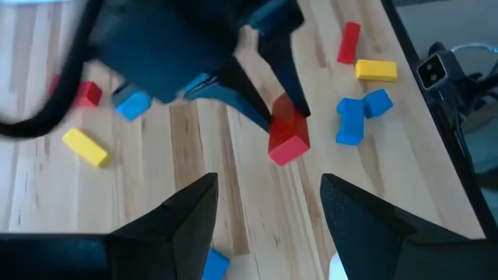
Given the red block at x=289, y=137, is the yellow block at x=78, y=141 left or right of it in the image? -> left
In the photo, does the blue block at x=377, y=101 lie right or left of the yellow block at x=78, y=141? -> right
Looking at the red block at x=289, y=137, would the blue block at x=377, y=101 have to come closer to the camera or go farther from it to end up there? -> closer
